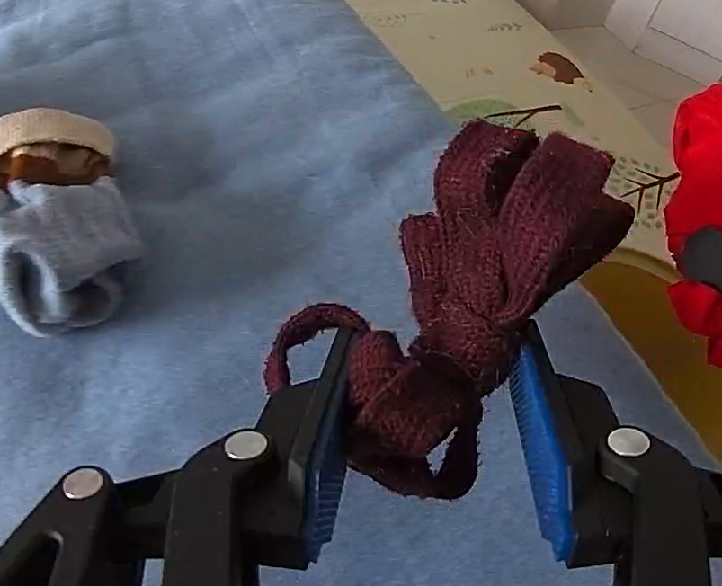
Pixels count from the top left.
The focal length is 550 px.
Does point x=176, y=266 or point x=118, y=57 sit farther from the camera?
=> point x=118, y=57
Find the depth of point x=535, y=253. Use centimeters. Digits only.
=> 9.0
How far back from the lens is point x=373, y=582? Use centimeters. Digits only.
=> 13.5
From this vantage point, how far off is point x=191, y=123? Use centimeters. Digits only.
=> 22.1
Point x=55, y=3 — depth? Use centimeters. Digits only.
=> 25.6
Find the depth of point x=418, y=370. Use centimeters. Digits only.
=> 10.0
